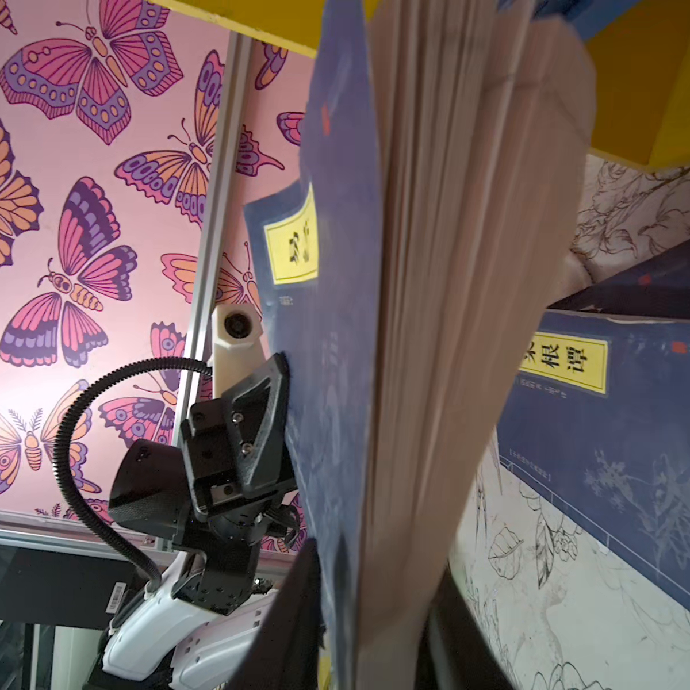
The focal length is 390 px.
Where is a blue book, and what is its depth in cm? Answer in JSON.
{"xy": [647, 425], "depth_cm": 20.7}
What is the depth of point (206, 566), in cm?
31.8
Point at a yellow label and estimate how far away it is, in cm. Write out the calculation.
Location: (563, 357)
Edges: (562, 381), (575, 337)
Size in the image = sqrt((575 - 562)^2 + (381 - 337)^2) = 46 px
True size: about 3.0 cm
Distance from the camera = focal length * true size / size in the image = 390 * 3.0 / 46 = 25.4 cm
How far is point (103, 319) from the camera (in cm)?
64.3
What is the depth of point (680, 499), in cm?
19.0
